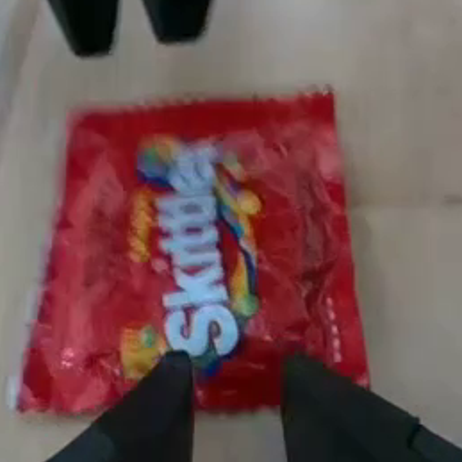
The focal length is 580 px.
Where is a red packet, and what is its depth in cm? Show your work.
Position in the image: (202, 268)
Opposite edges: (48, 267), (349, 246)
Apparent size = √((349 − 48)² + (267 − 246)²) = 302 px
Physical size ≈ 6.8 cm
Distance from the camera = focal length × physical size ÷ apparent size = 580 × 6.8 ÷ 302 = 13.1 cm
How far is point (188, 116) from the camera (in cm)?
15.2
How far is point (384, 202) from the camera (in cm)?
13.2
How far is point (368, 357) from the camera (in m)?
0.114
